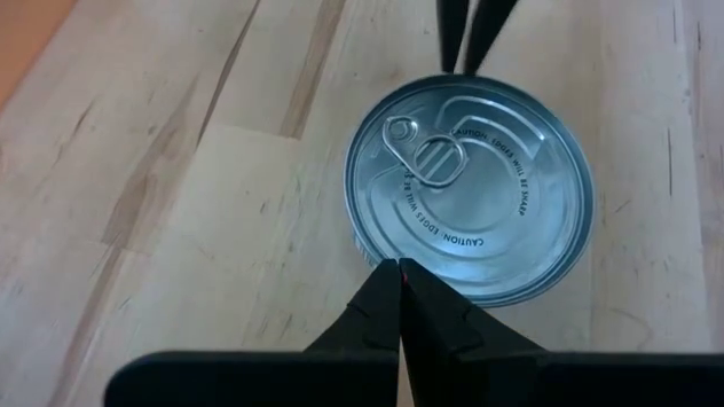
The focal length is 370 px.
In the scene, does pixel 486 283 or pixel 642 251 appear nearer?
pixel 486 283

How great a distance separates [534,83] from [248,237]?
15.2cm

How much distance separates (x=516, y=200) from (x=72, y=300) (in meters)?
0.169

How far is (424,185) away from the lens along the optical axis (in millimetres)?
129

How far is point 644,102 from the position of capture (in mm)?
177

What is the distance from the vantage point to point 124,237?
15.0 centimetres

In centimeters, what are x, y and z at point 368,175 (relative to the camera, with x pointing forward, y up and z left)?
(12.8, 0.9, -0.2)

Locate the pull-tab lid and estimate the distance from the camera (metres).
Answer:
(470, 186), 0.130 metres

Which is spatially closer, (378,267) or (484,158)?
(378,267)

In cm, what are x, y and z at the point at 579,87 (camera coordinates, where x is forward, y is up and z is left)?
(17.9, 5.7, -10.6)

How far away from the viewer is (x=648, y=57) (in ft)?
0.613

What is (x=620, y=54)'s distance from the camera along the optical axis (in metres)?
0.187

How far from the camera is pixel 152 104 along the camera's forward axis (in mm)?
171

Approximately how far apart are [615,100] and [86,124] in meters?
0.248

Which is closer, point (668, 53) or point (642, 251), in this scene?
point (642, 251)

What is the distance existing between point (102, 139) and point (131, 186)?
0.028 m

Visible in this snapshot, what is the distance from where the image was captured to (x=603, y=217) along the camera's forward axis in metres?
0.157

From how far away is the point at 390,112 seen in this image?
13.4cm
